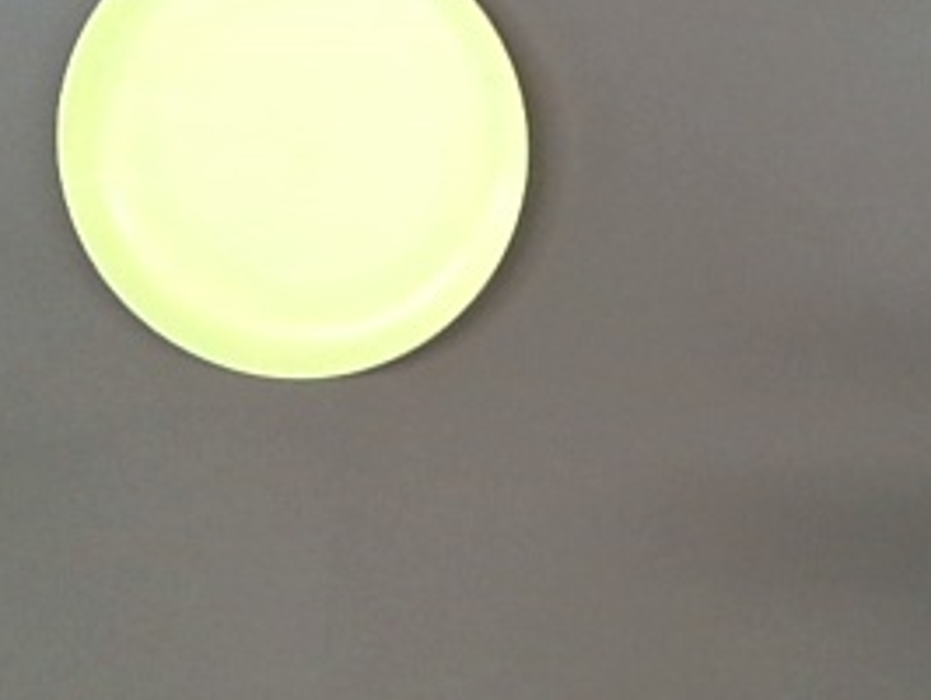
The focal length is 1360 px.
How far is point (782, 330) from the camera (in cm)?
55.8
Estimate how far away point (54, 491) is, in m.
0.574
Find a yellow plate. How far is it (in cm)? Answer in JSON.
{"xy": [288, 103], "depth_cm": 54.1}
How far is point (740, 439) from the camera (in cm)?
56.6
